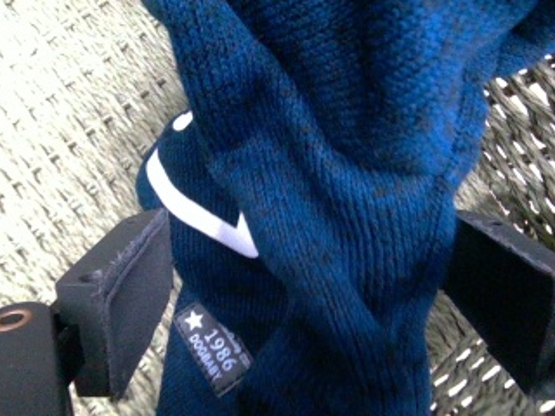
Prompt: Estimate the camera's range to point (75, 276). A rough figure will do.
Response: 0.06 metres

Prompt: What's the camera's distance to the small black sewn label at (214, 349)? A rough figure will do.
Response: 0.16 metres

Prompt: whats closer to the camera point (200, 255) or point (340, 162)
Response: Point (340, 162)

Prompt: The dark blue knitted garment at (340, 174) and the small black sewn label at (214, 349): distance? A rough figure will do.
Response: 0.11 metres

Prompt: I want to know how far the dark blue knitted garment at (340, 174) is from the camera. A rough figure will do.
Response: 0.08 metres

